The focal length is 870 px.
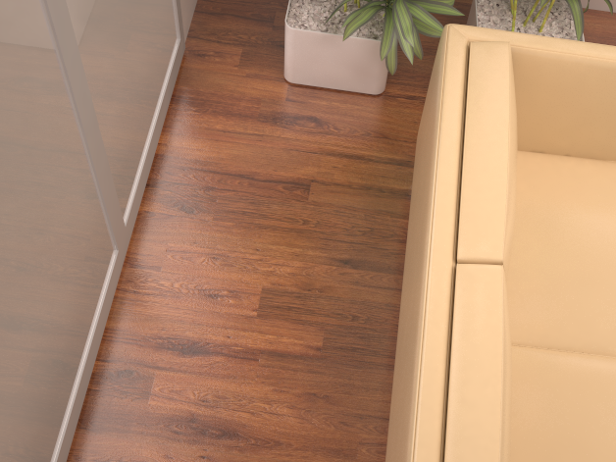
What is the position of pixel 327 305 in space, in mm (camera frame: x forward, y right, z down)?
(3078, 68, 266)

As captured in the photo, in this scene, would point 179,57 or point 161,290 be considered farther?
point 179,57

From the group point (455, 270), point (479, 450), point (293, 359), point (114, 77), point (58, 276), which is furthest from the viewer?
point (293, 359)

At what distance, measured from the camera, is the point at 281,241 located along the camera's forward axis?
3.22 meters

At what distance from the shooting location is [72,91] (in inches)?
92.7

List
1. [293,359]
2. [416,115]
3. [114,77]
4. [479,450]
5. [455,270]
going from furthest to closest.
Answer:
[416,115], [293,359], [114,77], [455,270], [479,450]

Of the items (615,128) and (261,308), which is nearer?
(615,128)

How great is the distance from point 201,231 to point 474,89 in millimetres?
1182

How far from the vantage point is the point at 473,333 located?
2114 mm

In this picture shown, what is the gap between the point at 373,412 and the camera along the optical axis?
9.39ft

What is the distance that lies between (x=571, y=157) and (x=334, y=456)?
1.30 m

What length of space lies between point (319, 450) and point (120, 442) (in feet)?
2.11

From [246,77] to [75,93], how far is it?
4.44 ft

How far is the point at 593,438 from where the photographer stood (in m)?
2.40

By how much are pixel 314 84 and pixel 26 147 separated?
1.72 m

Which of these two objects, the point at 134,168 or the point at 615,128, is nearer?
the point at 615,128

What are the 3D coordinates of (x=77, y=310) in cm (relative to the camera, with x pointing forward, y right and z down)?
(265, -70, 24)

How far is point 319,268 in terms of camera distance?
10.4 ft

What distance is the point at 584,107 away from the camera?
282 centimetres

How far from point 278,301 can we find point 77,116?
100cm

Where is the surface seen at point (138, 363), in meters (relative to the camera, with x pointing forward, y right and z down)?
(2.93, -0.57, 0.45)

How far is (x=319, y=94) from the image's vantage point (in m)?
3.62

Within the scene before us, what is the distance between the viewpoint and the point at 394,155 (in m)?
3.46
